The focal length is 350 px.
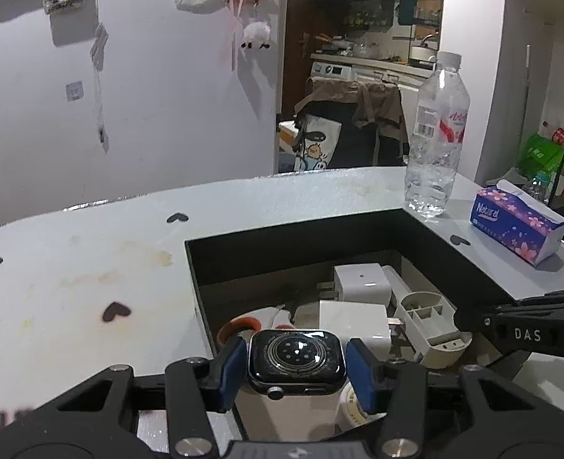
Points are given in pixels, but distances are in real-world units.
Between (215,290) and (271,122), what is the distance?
3.222 feet

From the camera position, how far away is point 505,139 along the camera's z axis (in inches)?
59.18

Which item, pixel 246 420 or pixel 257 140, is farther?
pixel 257 140

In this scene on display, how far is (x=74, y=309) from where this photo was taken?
26.9cm

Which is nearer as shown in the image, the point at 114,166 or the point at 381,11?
the point at 114,166

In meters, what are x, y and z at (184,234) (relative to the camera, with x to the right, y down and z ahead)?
(-0.109, 0.004, 0.382)

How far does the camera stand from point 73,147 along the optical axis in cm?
93.4

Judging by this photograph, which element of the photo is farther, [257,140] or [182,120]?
[257,140]

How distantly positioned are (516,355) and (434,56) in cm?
203.1

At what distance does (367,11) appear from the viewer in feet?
8.736

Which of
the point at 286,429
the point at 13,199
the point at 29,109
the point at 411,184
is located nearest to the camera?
the point at 286,429

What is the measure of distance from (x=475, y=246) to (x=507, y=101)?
1.494 m

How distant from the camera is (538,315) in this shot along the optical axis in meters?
0.142

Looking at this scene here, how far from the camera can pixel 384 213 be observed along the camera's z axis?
0.298 metres

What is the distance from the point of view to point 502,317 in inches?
6.43

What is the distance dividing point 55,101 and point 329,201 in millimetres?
913

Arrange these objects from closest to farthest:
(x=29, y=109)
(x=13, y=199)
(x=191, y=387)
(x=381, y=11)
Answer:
(x=191, y=387), (x=29, y=109), (x=13, y=199), (x=381, y=11)

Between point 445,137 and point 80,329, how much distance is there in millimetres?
442

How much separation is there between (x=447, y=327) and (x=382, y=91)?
3.803ft

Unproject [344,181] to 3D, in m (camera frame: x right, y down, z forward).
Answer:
(0.095, -0.074, 0.530)

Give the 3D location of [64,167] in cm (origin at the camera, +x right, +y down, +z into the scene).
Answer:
(-68.8, -21.3, 94.5)

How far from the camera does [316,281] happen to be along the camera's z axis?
304 mm

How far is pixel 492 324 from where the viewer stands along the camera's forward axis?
18.3 centimetres
